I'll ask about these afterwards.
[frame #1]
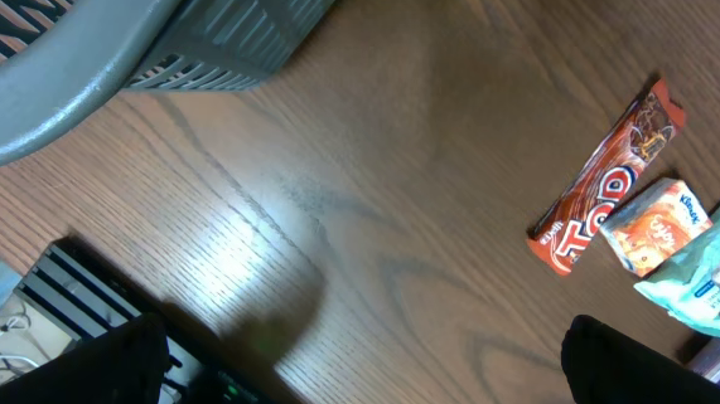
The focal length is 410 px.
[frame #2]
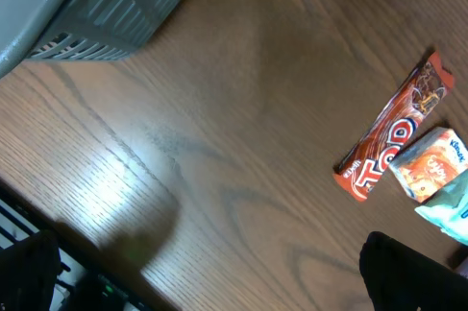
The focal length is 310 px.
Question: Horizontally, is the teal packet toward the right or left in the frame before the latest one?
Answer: right

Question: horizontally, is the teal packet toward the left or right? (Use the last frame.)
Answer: right

